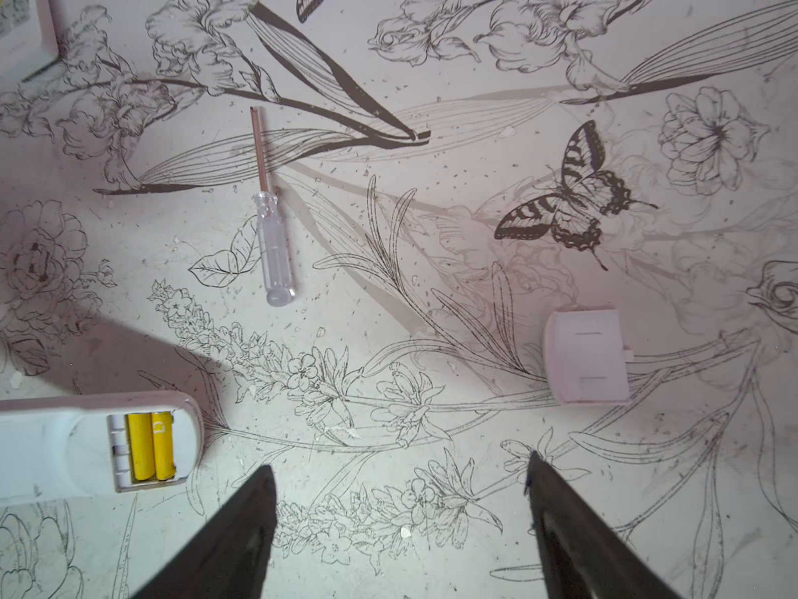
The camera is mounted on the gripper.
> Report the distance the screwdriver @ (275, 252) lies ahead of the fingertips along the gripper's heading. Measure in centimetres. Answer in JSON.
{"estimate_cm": 15.5}
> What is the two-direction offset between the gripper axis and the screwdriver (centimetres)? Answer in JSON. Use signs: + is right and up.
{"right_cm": -8.3, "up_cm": 0.6}
